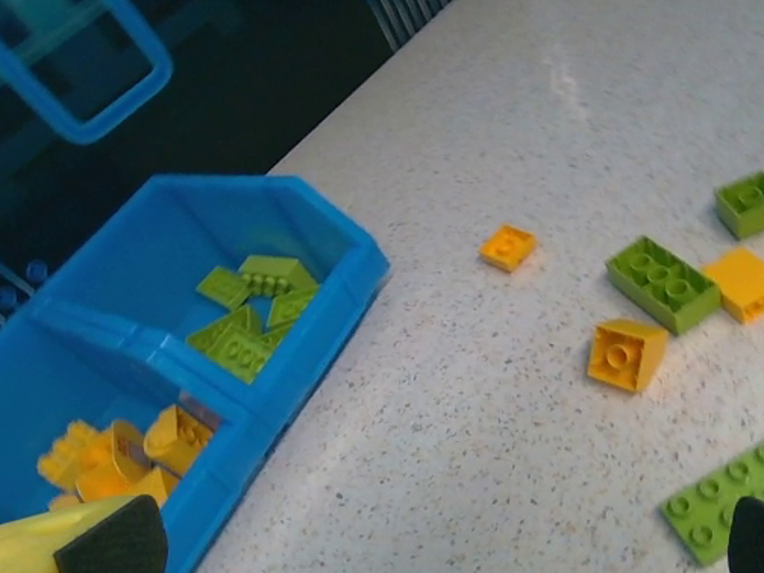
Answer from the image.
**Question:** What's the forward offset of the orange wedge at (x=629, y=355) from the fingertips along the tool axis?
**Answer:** Approx. 21.4 centimetres.

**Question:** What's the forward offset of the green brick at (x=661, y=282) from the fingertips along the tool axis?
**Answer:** Approx. 25.2 centimetres.

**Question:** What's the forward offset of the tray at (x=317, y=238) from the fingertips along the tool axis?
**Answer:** Approx. 35.9 centimetres.

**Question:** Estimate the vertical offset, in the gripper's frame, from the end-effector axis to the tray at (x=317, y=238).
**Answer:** Shift 8.2 centimetres down.

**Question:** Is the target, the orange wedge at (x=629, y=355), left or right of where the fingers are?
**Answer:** From what I can see, right.

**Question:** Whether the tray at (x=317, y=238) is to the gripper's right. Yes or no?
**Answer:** no

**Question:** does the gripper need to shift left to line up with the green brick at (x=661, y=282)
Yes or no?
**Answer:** no

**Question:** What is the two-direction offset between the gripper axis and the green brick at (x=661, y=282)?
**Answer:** It's 12.6 centimetres right and 6.9 centimetres down.

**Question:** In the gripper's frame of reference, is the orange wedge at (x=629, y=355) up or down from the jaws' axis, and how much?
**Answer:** It's 9.6 centimetres down in the gripper's frame.

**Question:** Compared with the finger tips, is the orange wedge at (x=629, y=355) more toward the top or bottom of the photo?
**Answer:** The orange wedge at (x=629, y=355) is closer to the top edge than the finger tips.

